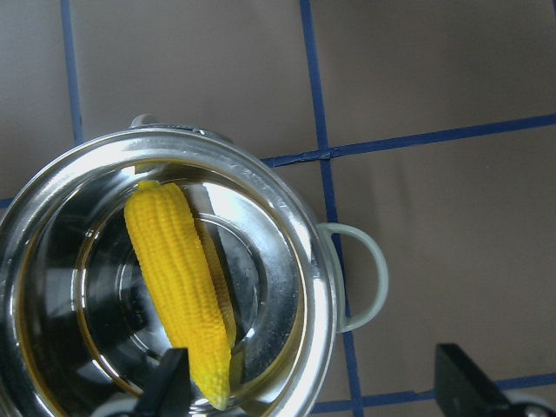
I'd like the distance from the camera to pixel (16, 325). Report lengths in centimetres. 27.1
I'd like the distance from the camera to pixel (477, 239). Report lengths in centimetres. 37.3
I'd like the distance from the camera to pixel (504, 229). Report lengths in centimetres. 37.2
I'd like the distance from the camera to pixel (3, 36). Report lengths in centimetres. 40.9
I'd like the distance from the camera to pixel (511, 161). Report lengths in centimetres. 37.4
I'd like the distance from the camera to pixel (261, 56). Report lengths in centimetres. 39.1
